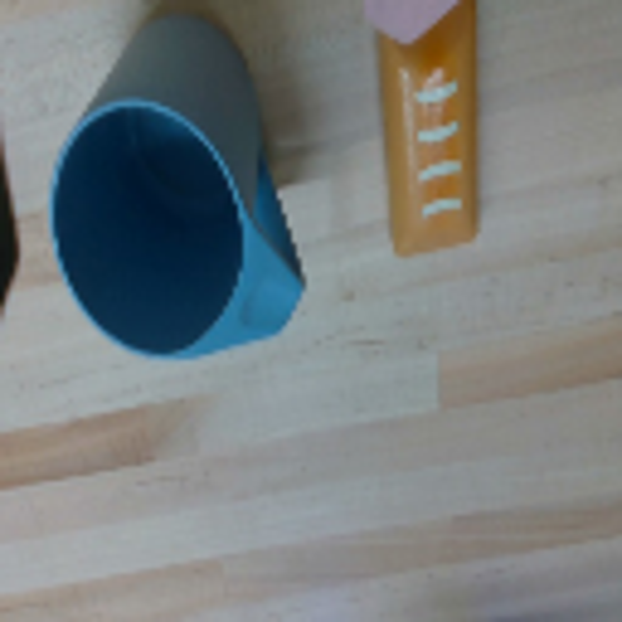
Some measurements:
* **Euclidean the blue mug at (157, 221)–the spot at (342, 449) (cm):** 17.3
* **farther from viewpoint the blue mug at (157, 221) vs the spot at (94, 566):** spot at (94, 566)
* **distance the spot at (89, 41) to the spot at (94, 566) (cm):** 28.4
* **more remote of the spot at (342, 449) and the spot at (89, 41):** spot at (342, 449)
